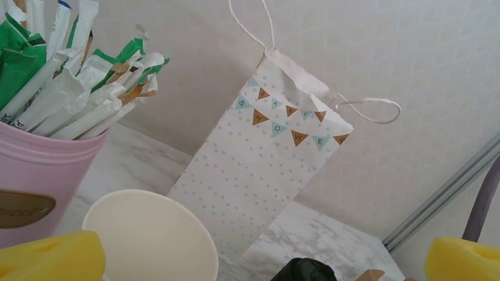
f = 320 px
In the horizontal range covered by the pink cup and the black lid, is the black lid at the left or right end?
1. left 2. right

2

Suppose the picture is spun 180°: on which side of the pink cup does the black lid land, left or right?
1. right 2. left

2

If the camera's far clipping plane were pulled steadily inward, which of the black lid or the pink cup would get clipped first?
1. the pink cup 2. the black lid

2

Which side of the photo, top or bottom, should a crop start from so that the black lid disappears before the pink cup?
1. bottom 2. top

1

